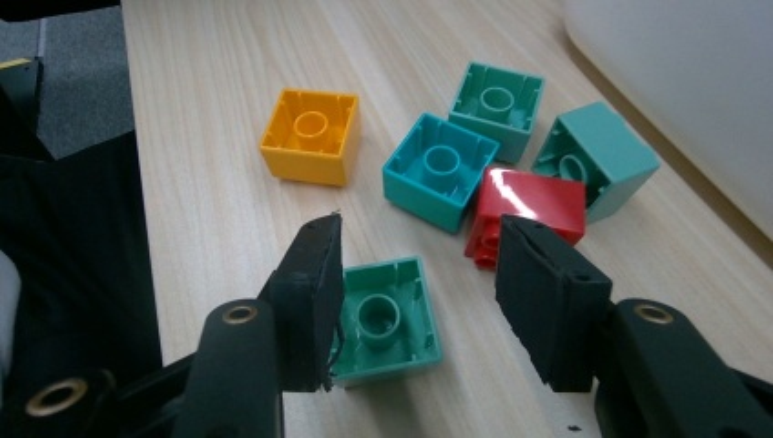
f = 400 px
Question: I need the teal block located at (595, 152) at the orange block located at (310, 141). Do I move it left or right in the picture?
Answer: Left.

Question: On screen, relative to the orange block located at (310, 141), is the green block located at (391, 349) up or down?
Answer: Down.

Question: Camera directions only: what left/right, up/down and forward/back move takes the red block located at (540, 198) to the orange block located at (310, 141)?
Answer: Left 76 mm, up 23 mm, forward 29 mm.

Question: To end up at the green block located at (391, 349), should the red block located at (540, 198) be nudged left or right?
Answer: Left.

